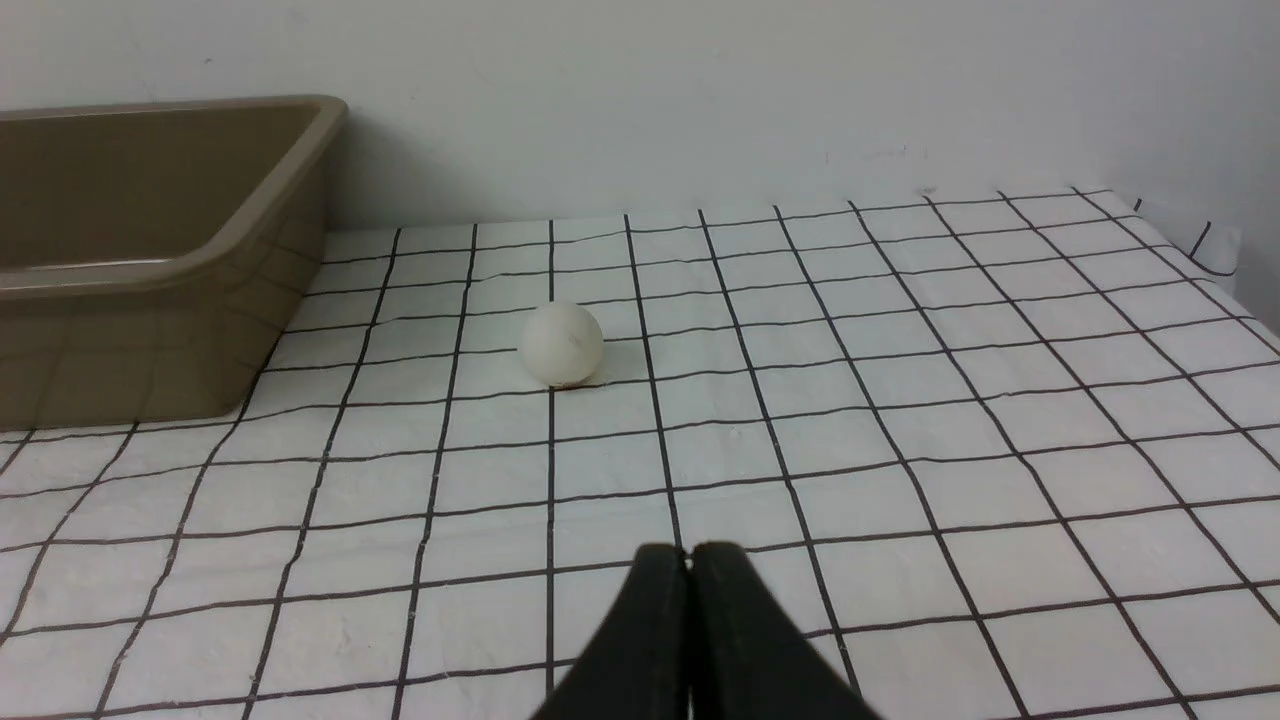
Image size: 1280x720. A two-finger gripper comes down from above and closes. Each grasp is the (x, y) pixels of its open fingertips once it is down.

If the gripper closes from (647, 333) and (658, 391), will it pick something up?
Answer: No

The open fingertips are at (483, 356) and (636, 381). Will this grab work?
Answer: Yes

